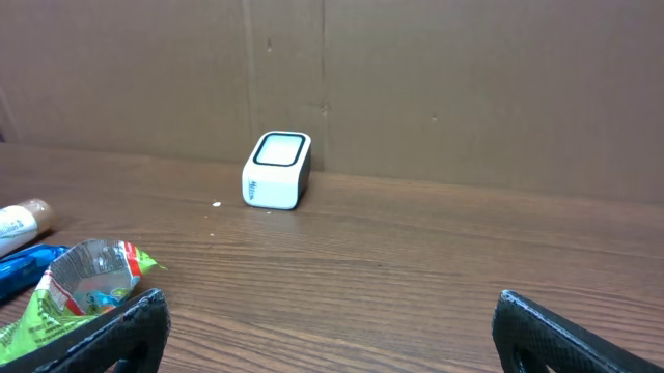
Prompt: With columns numbered from the right edge, is the column shift that would bring the green packet located at 88,281 to the centre positive or negative? Return JSON.
Response: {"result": "negative"}

Prompt: Pulling the blue packet located at 24,265 toward the side edge of the photo it's farthest from: left or right? Return JSON.
Response: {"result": "right"}

Prompt: Suppose a robot must pull the green packet located at 88,281, not push it, so it lines up with the image centre. Which side of the green packet located at 88,281 should the gripper hold, left or right? Return JSON.
Response: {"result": "right"}

